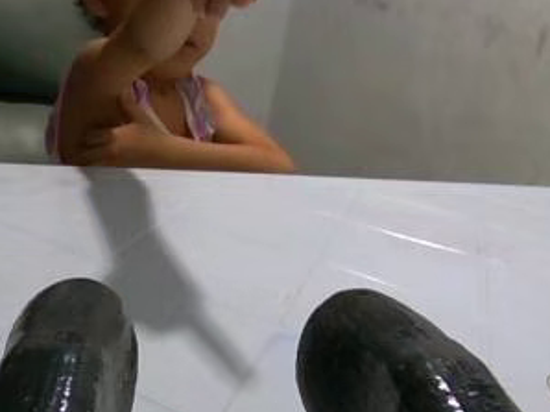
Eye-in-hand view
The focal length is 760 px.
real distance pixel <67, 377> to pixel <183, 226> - 0.473 m
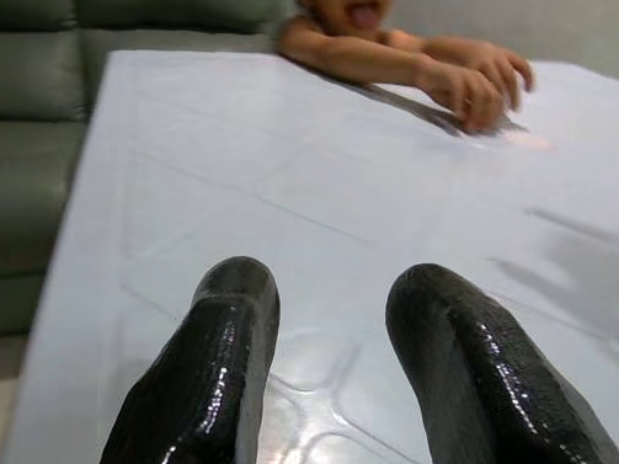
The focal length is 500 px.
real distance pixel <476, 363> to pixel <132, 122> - 0.402 m
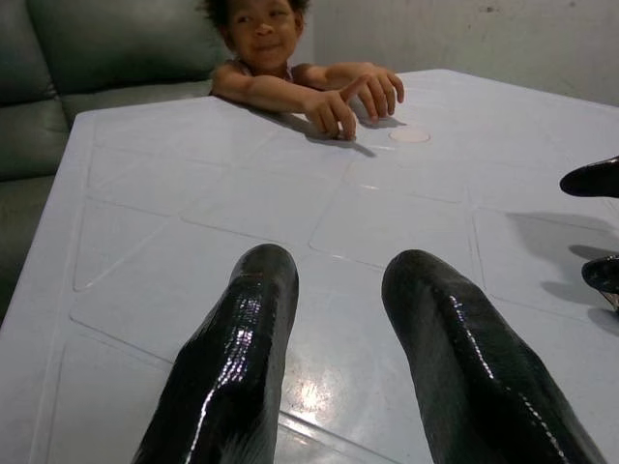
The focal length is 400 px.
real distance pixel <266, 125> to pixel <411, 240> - 0.330 m
